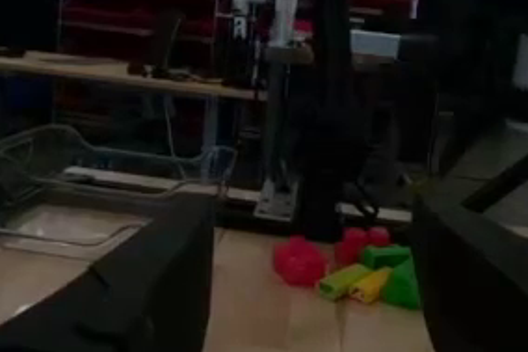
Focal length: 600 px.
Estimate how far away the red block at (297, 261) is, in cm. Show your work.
Physical size ≈ 5.2 cm
Opposite edges: (284, 244), (314, 282)
Size in the image = √((314 − 284)² + (282 − 244)²) = 48 px
Depth = focal length × physical size ÷ size in the image = 600 × 5.2 ÷ 48 = 65.0 cm
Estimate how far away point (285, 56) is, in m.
0.826
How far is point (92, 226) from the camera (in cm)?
72.7
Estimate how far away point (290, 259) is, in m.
0.642
